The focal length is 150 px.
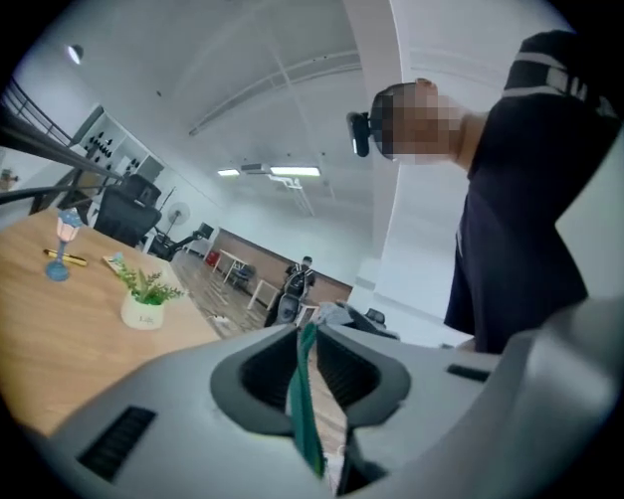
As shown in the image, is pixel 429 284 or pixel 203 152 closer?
pixel 429 284

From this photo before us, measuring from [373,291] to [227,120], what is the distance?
5.01 meters

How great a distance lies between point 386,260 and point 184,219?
5.98m

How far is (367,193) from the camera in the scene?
122.79 inches

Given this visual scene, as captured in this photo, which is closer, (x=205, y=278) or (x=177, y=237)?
(x=205, y=278)

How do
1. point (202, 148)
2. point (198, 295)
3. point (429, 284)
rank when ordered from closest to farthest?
1. point (198, 295)
2. point (429, 284)
3. point (202, 148)

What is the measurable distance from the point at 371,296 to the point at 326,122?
3.30 meters

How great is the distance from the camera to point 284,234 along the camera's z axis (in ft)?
13.64

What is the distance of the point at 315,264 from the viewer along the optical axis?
361.1 cm

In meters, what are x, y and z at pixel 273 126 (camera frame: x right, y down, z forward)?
(-0.762, -2.447, 2.448)

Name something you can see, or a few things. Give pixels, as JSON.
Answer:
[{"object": "green plant", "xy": [144, 301]}, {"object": "small blue stand", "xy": [60, 251]}]

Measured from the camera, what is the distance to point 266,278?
384.0cm

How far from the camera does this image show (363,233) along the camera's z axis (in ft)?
11.64

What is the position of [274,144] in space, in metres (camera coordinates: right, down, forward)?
(-0.843, -2.370, 2.931)

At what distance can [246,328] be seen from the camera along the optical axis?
2052mm

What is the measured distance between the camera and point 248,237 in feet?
14.62

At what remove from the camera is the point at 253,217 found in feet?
15.41

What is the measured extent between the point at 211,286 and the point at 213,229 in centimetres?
301.4
